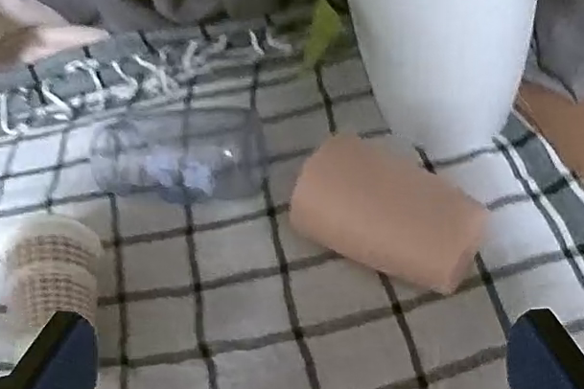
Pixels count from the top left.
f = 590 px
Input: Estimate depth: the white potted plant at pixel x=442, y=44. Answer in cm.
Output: 37.0cm
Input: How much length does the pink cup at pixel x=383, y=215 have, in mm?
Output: 117mm
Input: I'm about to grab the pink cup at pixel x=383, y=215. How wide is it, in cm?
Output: 7.3cm
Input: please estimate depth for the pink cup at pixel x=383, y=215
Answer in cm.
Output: 34.1cm
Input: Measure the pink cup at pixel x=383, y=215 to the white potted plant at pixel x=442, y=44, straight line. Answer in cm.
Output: 11.9cm
